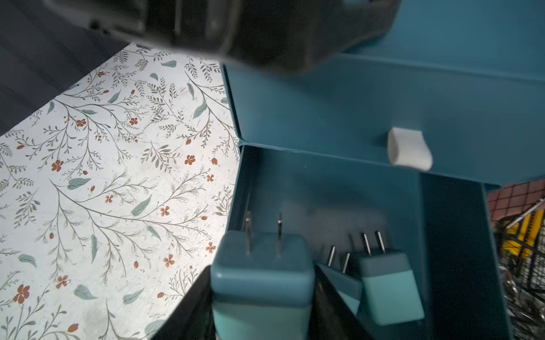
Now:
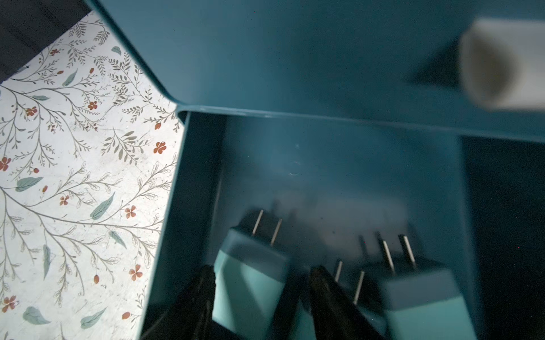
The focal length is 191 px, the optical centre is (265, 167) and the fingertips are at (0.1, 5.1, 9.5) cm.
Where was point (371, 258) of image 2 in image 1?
[356, 249]
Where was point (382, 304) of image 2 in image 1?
[360, 273]
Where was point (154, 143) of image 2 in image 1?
[185, 156]
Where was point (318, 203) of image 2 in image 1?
[320, 208]
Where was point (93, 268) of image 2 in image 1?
[133, 255]
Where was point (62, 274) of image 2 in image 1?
[107, 259]
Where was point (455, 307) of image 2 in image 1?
[407, 277]
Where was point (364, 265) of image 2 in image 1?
[350, 252]
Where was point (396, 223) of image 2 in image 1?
[375, 225]
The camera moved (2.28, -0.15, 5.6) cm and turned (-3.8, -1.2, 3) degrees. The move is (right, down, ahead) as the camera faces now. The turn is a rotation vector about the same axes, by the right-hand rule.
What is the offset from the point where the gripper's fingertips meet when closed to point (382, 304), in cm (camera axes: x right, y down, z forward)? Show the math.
In image 1: (360, 273)
Lens distortion: small
With the camera's turn undone = (360, 273) rotated by (3.8, 1.2, -3) degrees = (367, 253)
Parallax in y = 253 − 304 = -51 px
Pixels from centre = 253 − 167 = 86 px
Depth = (focal length × move down − pixels from centre × move ahead) / parallax = (191 × (-0.15) − 86 × 5.6) / (-51) = (-28.65 − 481.6) / (-51) = -510.25 / (-51) = 10.0 cm
Right of the camera ≈ 6.2 cm
Down from the camera ≈ 6.7 cm
Offset = (right, down, depth) − fingertips = (6.2, 6.7, 10.0) − (0.1, 5.1, 9.5) = (6.1, 1.6, 0.5) cm
Would the fingertips close on that exact spot? no
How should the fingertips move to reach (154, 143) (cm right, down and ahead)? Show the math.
In image 1: (185, 156)
Lens distortion: small
With the camera's turn undone = (185, 156) rotated by (3.8, 1.2, -3) degrees = (188, 147)
Parallax in x = 188 − 154 = 34 px
Pixels from centre = 188 − 265 = -77 px
Depth = (focal length × move right − pixels from centre × move ahead) / parallax = (191 × 2.28 − (-77) × 5.6) / 34 = (435.48 − (-431.2)) / 34 = 866.68 / 34 = 25.5 cm
Right of the camera ≈ -14.8 cm
Down from the camera ≈ -2.9 cm
Offset = (right, down, depth) − fingertips = (-14.8, -2.9, 25.5) − (0.1, 5.1, 9.5) = (-14.9, -8.0, 16.0) cm
Would the fingertips close on that exact spot? no
